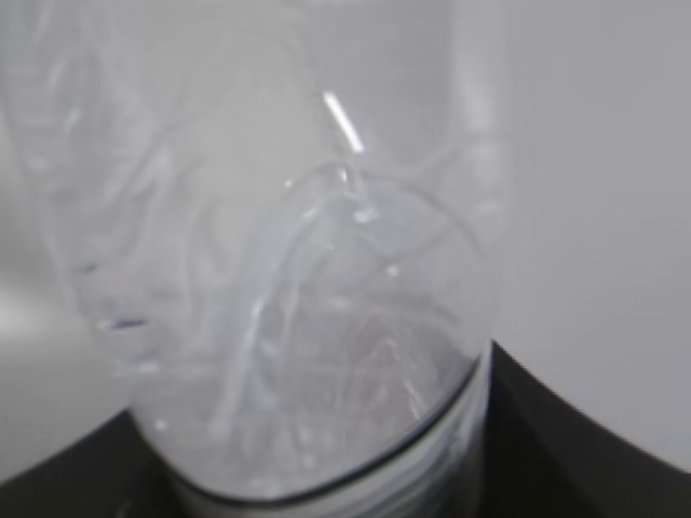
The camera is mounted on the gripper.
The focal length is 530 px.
What's the distance to the spot at x=552, y=352 from the camera position?
A. 432 mm
B. 614 mm
C. 304 mm
Answer: C.
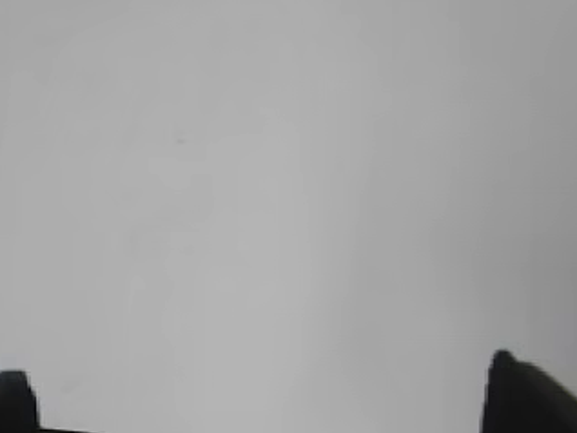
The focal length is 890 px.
What's the distance to the spot at x=314, y=403 from the camera position?
A. 380 mm
B. 186 mm
Answer: A.
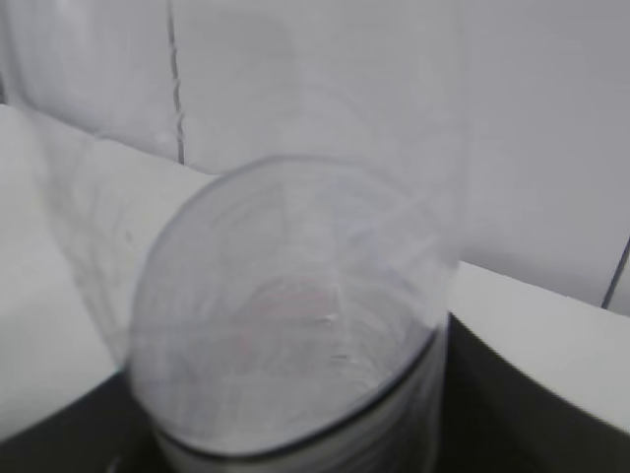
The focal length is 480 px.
What's the distance to the spot at x=575, y=164 from the camera position?
A. 558 mm
B. 322 mm
C. 1682 mm
D. 969 mm
Answer: B.
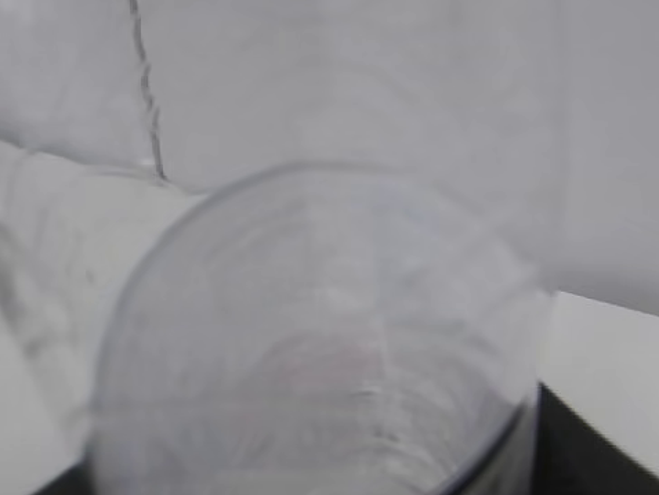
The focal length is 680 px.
What's the distance to the spot at x=571, y=184 from the camera position?
A. 757 mm
B. 359 mm
Answer: B.
